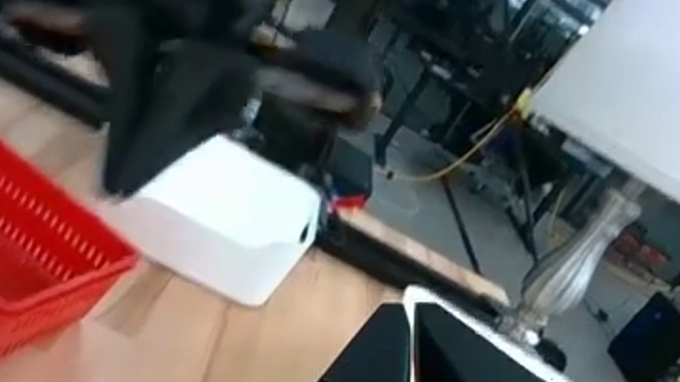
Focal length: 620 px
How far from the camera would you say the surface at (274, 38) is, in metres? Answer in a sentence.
It's about 0.293 metres away.
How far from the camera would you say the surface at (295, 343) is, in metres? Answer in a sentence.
It's roughly 0.526 metres from the lens.
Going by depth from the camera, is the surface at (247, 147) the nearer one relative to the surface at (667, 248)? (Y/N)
Y.
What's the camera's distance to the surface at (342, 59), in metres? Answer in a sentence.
I'd estimate 0.291 metres.
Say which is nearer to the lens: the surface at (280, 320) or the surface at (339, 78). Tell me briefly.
the surface at (339, 78)
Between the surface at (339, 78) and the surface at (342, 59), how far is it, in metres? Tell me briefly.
approx 0.009 metres
